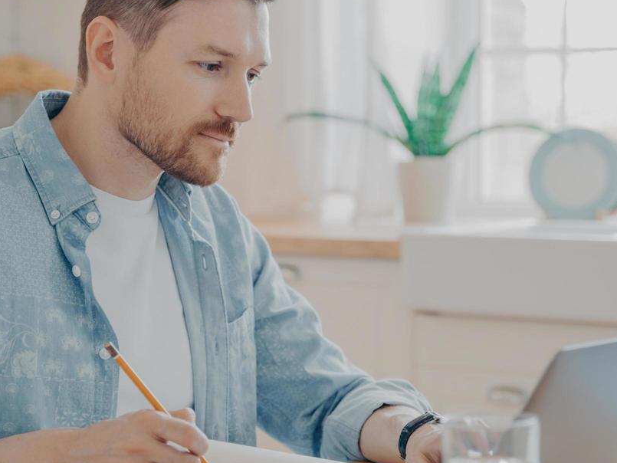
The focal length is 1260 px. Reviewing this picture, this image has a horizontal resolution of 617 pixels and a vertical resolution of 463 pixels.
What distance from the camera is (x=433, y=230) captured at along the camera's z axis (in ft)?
8.55

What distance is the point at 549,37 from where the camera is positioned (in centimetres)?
322

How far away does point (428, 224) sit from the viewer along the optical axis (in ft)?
9.68

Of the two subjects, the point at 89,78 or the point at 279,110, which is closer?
the point at 89,78

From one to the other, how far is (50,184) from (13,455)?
0.37 metres

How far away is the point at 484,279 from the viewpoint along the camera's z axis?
8.12 feet

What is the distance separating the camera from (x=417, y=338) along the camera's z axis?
8.56 ft

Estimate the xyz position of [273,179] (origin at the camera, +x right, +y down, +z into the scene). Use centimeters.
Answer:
(-9, -14, 331)

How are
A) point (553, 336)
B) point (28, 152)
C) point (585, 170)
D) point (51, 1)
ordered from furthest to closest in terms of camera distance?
point (51, 1), point (585, 170), point (553, 336), point (28, 152)

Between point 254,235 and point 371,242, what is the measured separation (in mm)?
916

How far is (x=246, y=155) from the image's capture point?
11.0 feet

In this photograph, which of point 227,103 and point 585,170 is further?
point 585,170

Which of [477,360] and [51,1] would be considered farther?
[51,1]

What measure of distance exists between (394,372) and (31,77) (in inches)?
57.8

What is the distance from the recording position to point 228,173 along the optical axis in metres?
3.41

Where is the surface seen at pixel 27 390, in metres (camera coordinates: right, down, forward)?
(-0.30, 0.17, 1.35)

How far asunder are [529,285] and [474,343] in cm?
19

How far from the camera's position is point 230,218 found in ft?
5.52

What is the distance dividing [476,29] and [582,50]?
0.30 meters

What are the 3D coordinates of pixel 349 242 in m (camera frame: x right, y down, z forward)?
(0.09, 0.02, 2.66)

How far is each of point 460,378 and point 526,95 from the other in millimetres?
1006

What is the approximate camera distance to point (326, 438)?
149 centimetres

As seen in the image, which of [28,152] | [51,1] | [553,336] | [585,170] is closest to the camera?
[28,152]
